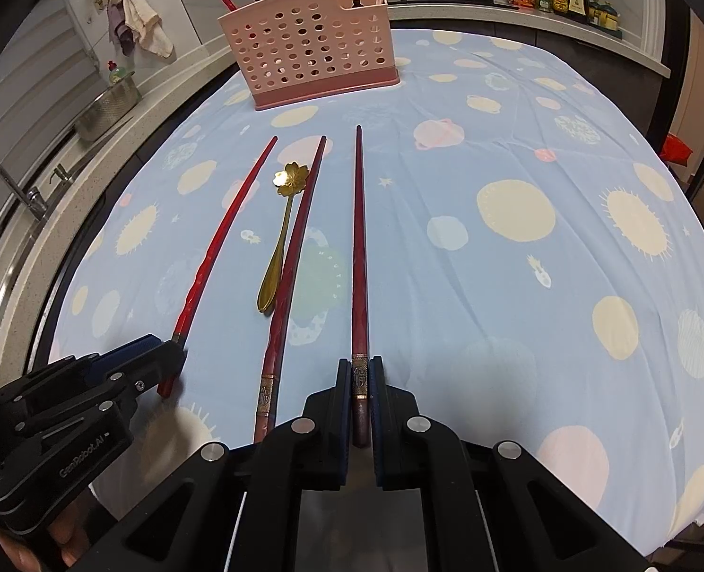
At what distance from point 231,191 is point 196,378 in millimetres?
153

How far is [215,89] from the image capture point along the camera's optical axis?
1.682ft

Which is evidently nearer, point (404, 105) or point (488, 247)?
point (488, 247)

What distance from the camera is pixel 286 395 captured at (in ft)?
0.415

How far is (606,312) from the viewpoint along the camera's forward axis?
0.109 metres

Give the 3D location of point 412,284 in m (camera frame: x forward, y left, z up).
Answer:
(0.143, -0.030, 0.001)

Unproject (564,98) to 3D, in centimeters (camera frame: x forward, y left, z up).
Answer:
(22.4, -24.8, 22.7)

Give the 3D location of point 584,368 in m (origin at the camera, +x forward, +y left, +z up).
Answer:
(0.100, -0.107, -0.037)

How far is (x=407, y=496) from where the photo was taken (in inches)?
3.67

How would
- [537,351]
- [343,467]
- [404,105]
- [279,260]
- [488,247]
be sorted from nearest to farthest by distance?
[343,467], [537,351], [488,247], [279,260], [404,105]

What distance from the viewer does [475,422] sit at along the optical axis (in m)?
0.103

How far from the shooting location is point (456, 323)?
128 millimetres

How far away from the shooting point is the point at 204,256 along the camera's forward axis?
0.188 m

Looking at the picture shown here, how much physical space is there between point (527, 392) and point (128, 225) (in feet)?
1.233

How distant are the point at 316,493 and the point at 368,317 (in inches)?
3.35

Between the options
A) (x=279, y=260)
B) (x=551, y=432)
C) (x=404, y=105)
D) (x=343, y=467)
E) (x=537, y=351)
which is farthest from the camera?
(x=404, y=105)

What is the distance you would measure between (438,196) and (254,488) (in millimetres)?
173

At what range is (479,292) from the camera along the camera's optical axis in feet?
0.436

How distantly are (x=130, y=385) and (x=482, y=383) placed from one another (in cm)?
16.2

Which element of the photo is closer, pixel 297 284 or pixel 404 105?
pixel 297 284

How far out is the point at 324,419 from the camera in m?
0.079

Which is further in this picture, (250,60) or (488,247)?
(250,60)

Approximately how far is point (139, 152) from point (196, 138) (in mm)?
178
